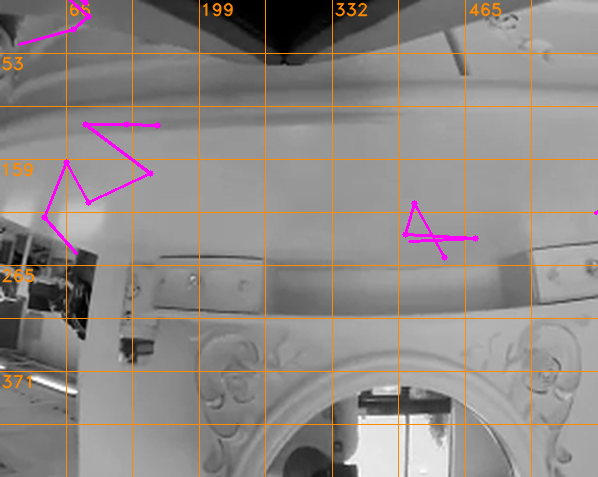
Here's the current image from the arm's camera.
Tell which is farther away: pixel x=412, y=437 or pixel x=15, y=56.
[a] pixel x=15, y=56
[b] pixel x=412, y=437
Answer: [b] pixel x=412, y=437
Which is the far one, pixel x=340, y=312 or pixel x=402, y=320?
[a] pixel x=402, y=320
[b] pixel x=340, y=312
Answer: [b] pixel x=340, y=312
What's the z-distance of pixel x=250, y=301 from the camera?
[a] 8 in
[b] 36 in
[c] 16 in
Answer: [c] 16 in
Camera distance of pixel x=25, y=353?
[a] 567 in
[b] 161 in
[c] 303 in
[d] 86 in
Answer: [b] 161 in
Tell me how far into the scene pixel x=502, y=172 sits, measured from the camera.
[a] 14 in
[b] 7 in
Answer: [b] 7 in
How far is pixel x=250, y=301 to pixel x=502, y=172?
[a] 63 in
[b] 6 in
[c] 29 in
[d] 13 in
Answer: [d] 13 in
